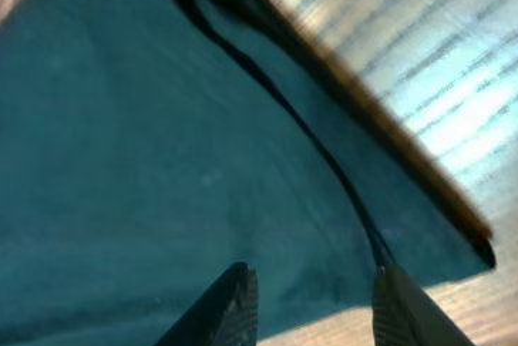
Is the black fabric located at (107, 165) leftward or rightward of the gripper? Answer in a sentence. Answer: To grasp the black fabric located at (107, 165), the jaws have to slide left.
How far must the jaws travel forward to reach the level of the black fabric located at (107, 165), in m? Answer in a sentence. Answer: Along where the gripper points, the separation between its tips and the black fabric located at (107, 165) is 0.089 metres.
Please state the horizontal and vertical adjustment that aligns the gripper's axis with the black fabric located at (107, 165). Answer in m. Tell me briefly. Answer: Shift 0.084 metres left and 0.023 metres down.
